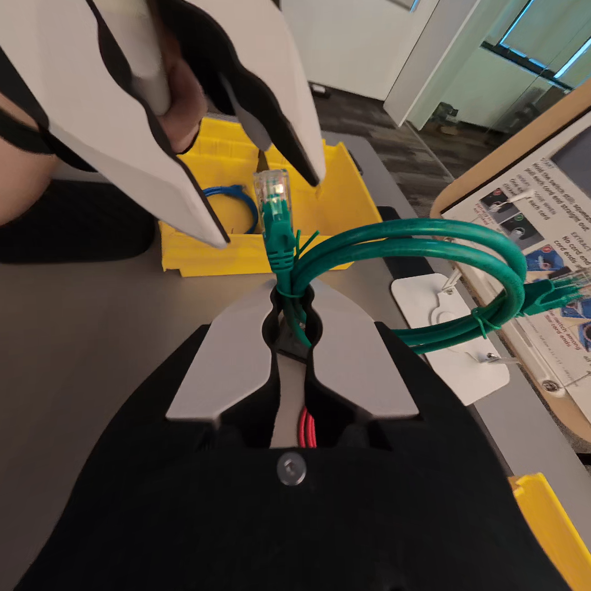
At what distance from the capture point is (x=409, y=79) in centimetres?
266.8

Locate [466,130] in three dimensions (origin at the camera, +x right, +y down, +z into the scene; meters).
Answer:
(2.536, -2.454, 3.684)

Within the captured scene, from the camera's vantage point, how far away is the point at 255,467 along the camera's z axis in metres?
0.050

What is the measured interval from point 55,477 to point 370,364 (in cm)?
29.8

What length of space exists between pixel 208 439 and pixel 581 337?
0.366 m

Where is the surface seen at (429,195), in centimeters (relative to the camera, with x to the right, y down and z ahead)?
(123.1, -91.4, 227.7)

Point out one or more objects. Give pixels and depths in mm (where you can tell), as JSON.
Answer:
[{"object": "yellow bin", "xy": [335, 204], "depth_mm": 452}, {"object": "green cord", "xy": [416, 243]}, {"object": "blue cord", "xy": [236, 204]}]

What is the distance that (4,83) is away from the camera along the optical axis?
0.067m

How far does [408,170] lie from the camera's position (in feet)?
7.850

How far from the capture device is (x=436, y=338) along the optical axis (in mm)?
145

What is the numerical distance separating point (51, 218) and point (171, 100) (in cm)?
28.9

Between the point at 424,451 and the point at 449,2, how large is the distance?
370.9 centimetres

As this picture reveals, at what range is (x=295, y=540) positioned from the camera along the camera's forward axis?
0.135 ft

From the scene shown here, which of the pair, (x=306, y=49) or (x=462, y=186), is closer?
(x=462, y=186)

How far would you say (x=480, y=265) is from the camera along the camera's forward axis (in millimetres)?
90

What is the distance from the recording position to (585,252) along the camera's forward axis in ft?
0.832

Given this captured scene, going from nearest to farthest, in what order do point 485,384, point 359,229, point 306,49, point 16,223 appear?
point 359,229 < point 16,223 < point 485,384 < point 306,49

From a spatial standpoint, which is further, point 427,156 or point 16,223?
point 427,156
